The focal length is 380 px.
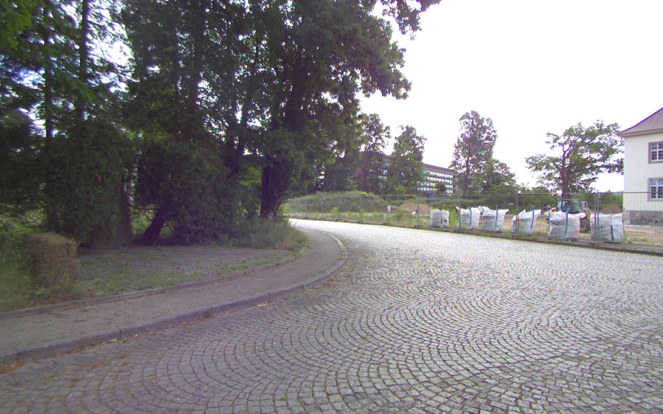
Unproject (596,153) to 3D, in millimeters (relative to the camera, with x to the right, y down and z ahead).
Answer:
(46703, -9020, 69310)

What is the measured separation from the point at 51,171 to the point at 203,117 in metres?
4.62

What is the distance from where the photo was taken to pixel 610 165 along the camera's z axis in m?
70.2

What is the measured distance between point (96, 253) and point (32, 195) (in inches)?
74.9

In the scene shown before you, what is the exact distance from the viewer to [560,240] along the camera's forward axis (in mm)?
16426

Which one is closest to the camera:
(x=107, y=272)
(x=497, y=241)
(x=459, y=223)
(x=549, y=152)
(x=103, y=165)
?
(x=107, y=272)

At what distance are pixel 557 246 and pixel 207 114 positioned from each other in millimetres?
13341

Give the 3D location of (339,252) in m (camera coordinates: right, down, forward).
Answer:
(0.23, 1.32, 11.50)

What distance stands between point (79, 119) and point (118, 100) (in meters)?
1.10

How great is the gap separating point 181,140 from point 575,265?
38.3 feet

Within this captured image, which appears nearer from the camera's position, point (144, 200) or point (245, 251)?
point (245, 251)

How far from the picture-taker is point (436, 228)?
71.7 ft

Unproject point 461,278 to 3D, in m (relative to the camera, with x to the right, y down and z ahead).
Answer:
(2.73, 1.44, 8.20)

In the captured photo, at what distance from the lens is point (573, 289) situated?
709 cm

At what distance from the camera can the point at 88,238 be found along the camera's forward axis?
10.9 meters

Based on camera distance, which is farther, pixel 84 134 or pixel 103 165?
pixel 103 165

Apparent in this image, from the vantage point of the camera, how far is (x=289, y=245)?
1216 cm

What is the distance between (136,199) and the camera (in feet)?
42.4

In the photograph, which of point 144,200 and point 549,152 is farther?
point 549,152

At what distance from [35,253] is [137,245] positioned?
453 centimetres

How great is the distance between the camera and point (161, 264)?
8226mm

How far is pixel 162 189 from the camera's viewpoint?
11.5 metres

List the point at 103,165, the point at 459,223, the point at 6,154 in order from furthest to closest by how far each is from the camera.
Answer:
the point at 459,223
the point at 103,165
the point at 6,154
